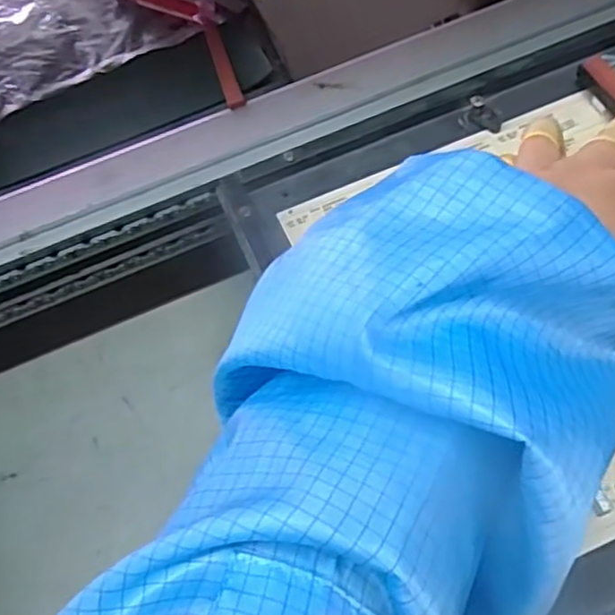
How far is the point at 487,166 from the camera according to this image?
21.4cm

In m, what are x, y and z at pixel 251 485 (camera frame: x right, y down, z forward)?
(-0.015, 0.047, 0.177)

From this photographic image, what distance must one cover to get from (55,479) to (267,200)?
230 mm

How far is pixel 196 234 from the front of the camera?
409 millimetres

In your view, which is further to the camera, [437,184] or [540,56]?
[540,56]

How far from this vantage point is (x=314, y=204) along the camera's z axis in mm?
367

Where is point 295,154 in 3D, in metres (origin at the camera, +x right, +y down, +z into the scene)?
(-0.007, -0.087, 0.371)

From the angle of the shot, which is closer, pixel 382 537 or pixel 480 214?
pixel 382 537

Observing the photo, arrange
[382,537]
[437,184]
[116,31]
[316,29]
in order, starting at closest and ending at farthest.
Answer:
[382,537] → [437,184] → [116,31] → [316,29]

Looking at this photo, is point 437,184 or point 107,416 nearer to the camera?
point 437,184

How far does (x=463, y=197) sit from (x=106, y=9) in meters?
0.347

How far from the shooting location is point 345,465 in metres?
0.178

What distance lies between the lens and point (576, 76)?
0.387 metres

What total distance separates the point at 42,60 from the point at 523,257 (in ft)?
1.185

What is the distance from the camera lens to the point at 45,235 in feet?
1.191

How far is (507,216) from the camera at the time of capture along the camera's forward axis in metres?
0.206

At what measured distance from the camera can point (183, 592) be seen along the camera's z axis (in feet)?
0.547

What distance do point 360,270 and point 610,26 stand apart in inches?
11.97

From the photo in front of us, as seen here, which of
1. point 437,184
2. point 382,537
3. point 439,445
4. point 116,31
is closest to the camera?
point 382,537

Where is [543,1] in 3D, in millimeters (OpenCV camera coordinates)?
(150, -195, 420)

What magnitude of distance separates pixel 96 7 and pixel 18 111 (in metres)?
0.097

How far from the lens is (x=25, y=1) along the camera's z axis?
1.474ft

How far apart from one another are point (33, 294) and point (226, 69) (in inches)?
7.20
